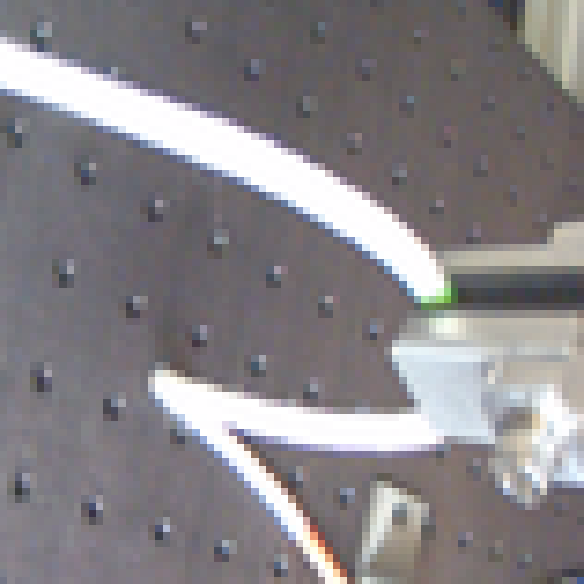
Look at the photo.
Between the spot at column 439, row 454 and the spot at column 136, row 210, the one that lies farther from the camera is the spot at column 439, row 454.
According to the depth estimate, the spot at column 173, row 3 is 25.8 centimeters from the camera.
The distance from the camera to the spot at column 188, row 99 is 26.0 centimeters.
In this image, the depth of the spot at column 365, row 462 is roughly 30.2 centimeters.
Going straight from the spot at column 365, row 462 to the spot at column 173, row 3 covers 14.7 centimeters.
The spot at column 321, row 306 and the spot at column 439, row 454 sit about 7.6 centimeters from each other.
